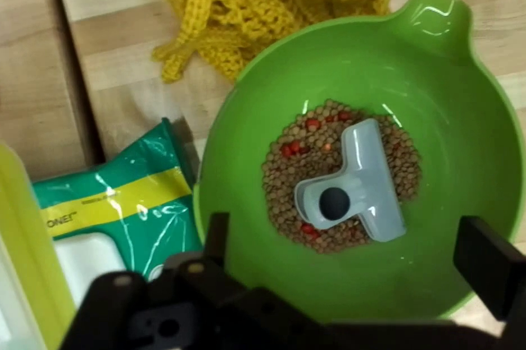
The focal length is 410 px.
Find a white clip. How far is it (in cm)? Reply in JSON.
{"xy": [360, 182], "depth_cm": 28.2}
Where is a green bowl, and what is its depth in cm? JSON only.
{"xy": [477, 131], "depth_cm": 25.8}
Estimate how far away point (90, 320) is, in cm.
9.2
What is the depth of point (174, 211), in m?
0.292
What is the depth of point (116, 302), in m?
0.098
